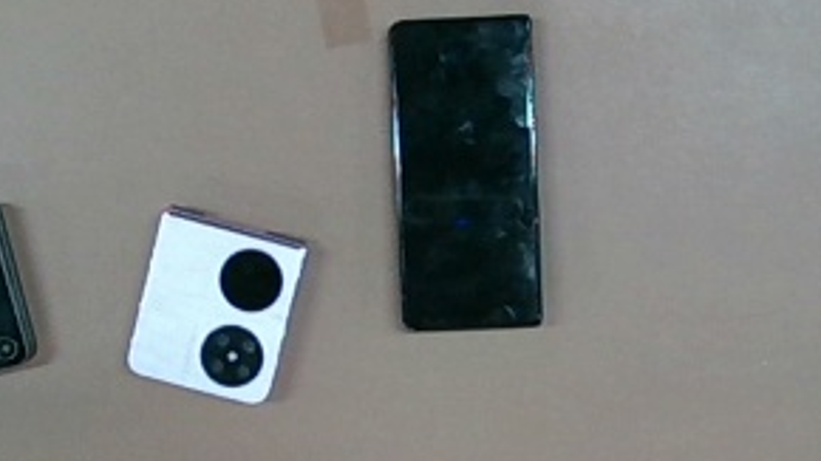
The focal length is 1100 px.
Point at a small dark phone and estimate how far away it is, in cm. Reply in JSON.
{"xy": [462, 72], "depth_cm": 54.8}
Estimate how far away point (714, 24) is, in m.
0.554
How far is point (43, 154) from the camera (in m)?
0.556
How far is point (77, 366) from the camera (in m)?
0.570
